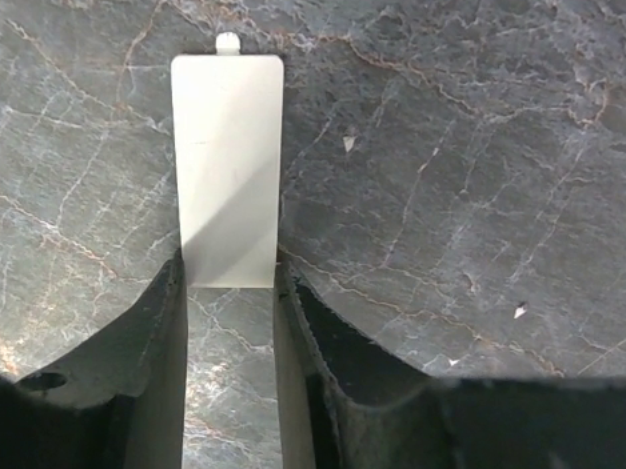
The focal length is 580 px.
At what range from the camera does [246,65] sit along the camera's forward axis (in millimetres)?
121

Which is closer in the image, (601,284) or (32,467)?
(32,467)

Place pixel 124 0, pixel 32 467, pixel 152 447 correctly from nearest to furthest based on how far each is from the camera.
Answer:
pixel 32 467
pixel 152 447
pixel 124 0

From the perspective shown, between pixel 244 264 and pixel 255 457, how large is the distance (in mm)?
81

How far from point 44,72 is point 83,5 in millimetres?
18

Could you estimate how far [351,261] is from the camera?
153 mm

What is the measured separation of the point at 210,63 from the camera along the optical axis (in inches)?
4.71

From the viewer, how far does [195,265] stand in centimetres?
14.8

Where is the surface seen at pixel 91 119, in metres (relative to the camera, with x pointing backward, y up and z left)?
(-0.124, 0.026, 0.050)

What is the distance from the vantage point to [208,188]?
135mm

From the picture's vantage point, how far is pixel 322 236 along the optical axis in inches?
5.82

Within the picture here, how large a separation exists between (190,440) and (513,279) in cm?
11.1

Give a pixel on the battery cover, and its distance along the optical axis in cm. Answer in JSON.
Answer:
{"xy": [227, 163], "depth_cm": 13.2}

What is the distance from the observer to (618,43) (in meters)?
0.13

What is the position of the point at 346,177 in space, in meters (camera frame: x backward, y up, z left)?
(-0.139, 0.014, -0.008)

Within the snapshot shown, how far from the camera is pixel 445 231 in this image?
0.15 meters

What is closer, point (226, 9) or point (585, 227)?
point (226, 9)

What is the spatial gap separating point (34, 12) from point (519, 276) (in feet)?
0.44
